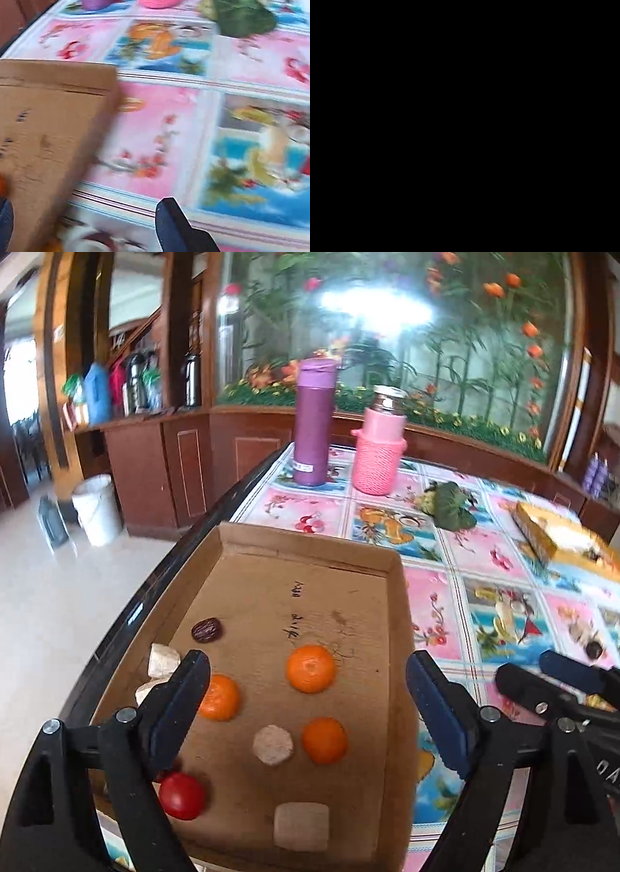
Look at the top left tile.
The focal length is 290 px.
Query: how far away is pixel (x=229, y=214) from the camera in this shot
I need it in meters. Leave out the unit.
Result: 0.199
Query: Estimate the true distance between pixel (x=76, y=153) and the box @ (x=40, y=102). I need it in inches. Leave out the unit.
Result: 4.8
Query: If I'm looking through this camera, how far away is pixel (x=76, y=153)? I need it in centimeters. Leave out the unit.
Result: 20.5
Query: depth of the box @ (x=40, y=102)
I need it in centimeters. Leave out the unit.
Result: 29.6
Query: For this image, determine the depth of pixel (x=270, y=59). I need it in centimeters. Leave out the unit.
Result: 32.1
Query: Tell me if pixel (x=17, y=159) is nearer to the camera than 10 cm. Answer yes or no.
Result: no
